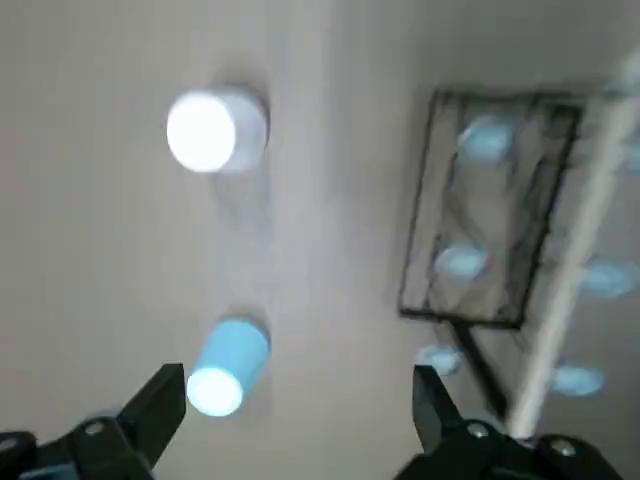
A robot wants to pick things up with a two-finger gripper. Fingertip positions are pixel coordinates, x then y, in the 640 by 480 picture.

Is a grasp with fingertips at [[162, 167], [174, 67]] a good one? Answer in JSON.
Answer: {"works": false, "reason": "slips"}

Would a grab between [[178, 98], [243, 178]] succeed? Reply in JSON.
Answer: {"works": true}

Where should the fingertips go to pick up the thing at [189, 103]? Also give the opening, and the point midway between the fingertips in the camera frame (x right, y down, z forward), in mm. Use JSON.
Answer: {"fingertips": [[216, 81], [222, 182]], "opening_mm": 85, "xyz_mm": [-89, -97, 338]}

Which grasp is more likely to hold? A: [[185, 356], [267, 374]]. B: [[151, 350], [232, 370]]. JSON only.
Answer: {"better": "A", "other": "finger_hits_object"}

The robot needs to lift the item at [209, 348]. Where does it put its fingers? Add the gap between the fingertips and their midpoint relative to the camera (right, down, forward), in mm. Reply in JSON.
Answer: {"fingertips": [[190, 352], [261, 387]], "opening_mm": 83, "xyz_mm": [-100, 132, 409]}

